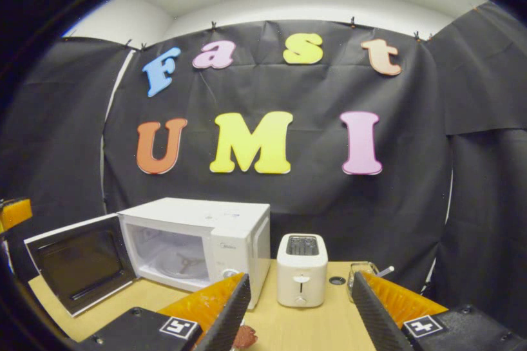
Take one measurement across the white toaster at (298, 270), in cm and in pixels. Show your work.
Physical size ≈ 12.2 cm
Edges: (276, 269), (327, 272)
Size in pixels = sqrt((327 - 276)^2 + (272 - 269)^2) = 51 px
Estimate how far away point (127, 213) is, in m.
0.48
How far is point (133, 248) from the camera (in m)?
0.49
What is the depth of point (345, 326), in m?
0.40
